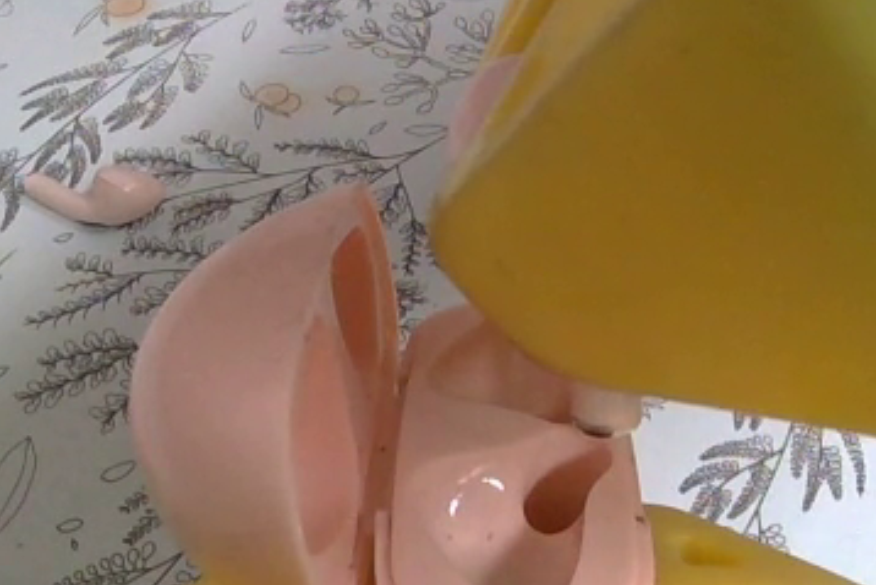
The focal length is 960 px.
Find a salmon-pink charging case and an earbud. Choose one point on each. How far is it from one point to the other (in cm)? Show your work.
Salmon-pink charging case: pixel (329, 463), depth ≈ 6.9 cm
Earbud: pixel (123, 194), depth ≈ 22.4 cm
Offset across the image ≈ 7.8 cm
Depth offset = 22.4 - 6.9 = 15.5 cm
Straight-line distance = sqrt(offset across the image^2 + depth offset^2) = sqrt(7.8^2 + 15.5^2) = 17.4 cm
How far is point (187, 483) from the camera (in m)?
0.06
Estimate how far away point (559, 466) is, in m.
0.08
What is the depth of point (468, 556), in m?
0.07
